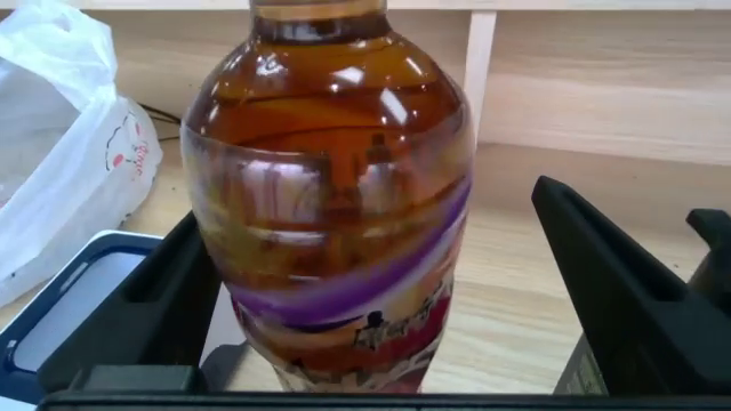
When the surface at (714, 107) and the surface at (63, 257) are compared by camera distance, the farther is the surface at (714, 107).
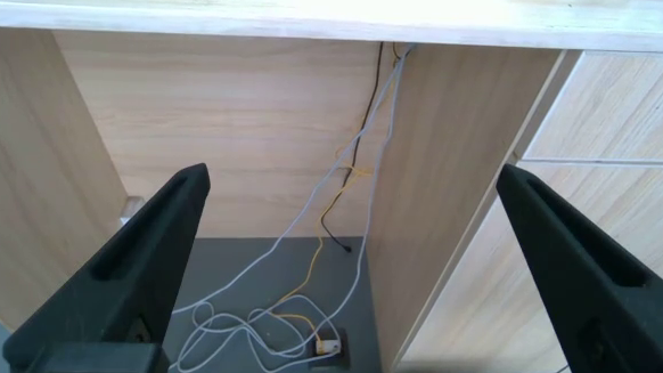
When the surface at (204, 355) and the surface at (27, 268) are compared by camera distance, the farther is the surface at (204, 355).
